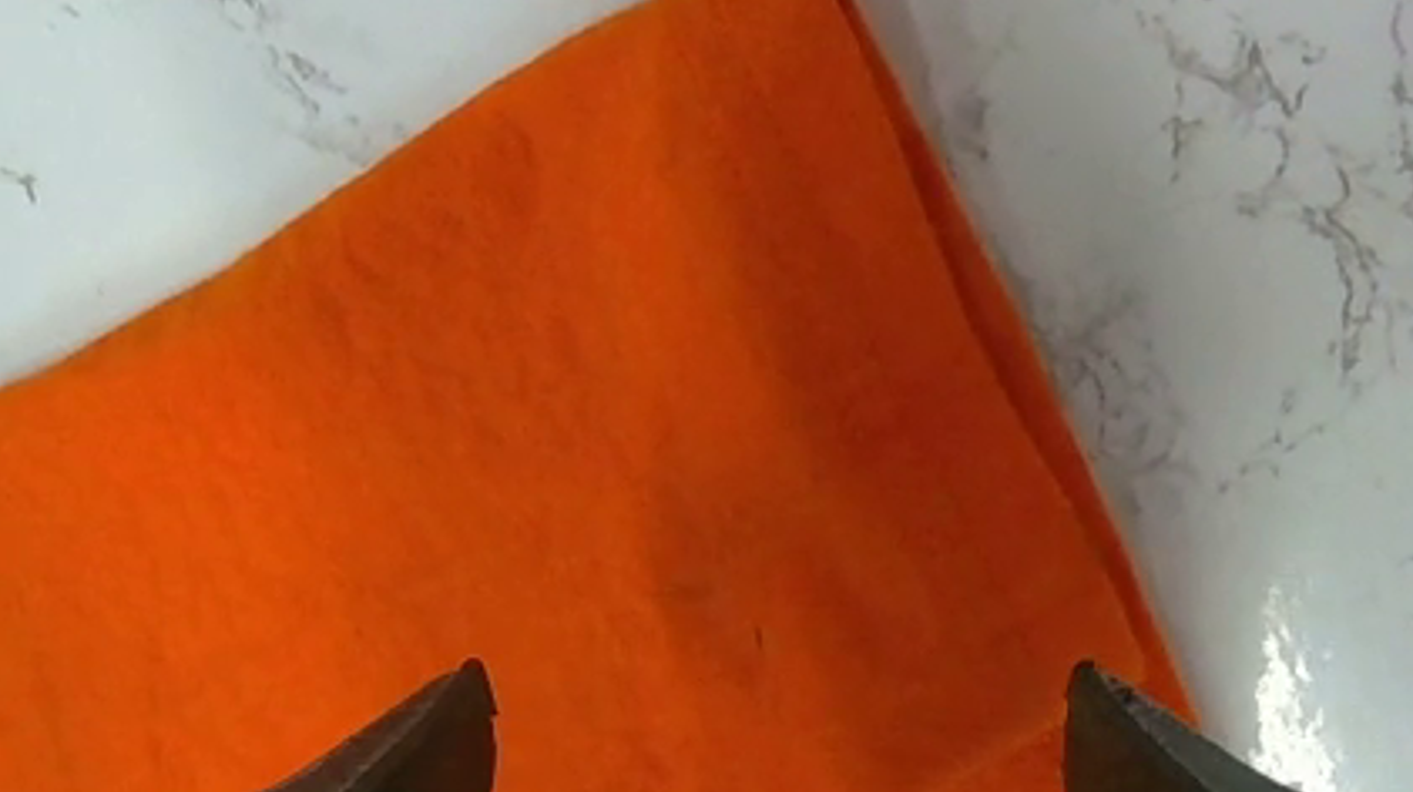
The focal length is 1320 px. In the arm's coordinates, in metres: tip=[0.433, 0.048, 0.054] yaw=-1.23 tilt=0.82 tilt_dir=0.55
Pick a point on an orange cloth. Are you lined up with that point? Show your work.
Orange cloth: pixel (639, 401)
Spot straight below the gripper: (829, 657)
Error right in the picture ~ -0.027 m
Error up in the picture ~ 0.036 m
Picture right, in the arm's axes = (cos(yaw), sin(yaw)) = (cos(-1.23), sin(-1.23)) = (0.334, -0.942)
Picture up, in the arm's axes = (-sin(yaw), cos(yaw)) = (0.942, 0.334)
Move = error right * picture right + error up * picture up = -0.027 * (0.334, -0.942) + 0.036 * (0.942, 0.334) = (0.025, 0.037) m
Target = tip + move = (0.433, 0.048) + (0.025, 0.037) = (0.458, 0.085) m
Length of the move = sqrt(0.025**2 + 0.037**2) = 0.045 m
Lined up (within 0.02 m)? 0.045 >= 0.02, so no
